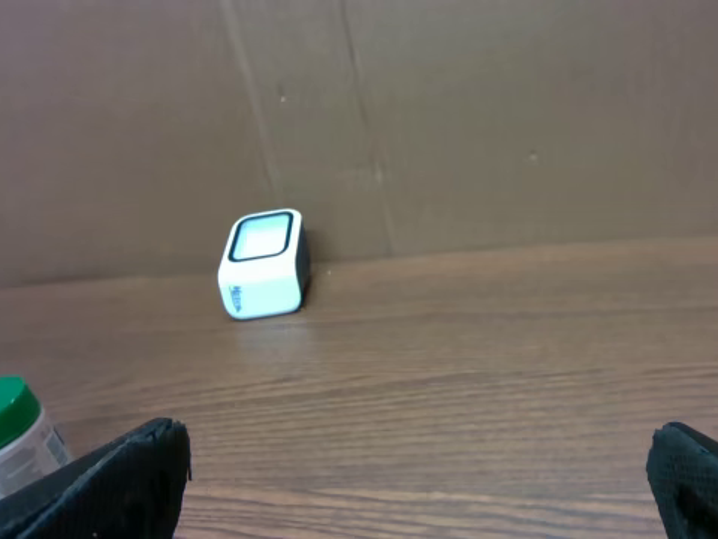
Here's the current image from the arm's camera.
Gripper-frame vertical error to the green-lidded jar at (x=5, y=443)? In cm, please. down: 16.6 centimeters
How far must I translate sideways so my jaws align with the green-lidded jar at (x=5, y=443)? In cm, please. left: 27.5 centimeters
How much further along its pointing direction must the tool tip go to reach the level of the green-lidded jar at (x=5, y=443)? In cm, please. 16.6 centimeters
